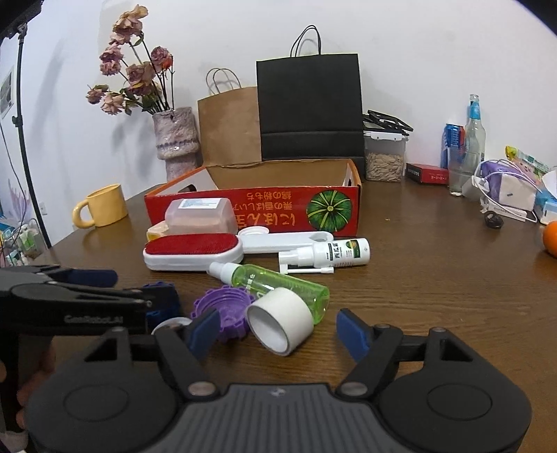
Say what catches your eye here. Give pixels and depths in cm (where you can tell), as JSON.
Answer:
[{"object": "green spray bottle", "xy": [274, 284]}, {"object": "white tape roll", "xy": [280, 320], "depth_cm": 16.1}, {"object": "white spray bottle", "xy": [330, 253], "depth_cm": 26.4}]

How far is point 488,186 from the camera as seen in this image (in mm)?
402

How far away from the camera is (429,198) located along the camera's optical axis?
1.529ft

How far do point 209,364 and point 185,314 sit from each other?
68 millimetres

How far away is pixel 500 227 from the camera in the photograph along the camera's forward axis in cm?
32.7

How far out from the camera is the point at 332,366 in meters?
0.17

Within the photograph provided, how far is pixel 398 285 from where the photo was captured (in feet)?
0.79

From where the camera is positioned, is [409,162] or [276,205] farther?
[409,162]

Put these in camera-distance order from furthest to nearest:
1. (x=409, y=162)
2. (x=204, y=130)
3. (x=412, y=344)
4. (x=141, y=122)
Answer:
(x=141, y=122) > (x=204, y=130) > (x=409, y=162) > (x=412, y=344)

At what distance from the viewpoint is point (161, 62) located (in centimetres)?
47.5

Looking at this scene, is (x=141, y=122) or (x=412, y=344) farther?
(x=141, y=122)

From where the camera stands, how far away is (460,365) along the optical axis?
0.185 feet

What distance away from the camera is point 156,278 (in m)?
0.29

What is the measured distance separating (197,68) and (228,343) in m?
0.81

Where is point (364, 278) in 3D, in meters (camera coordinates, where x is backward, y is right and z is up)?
(-0.258, 0.088, -0.028)

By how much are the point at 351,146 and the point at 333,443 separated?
2.025 feet

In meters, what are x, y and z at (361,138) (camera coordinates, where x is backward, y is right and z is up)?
(-0.546, 0.194, 0.265)

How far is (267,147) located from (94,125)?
2.745 feet
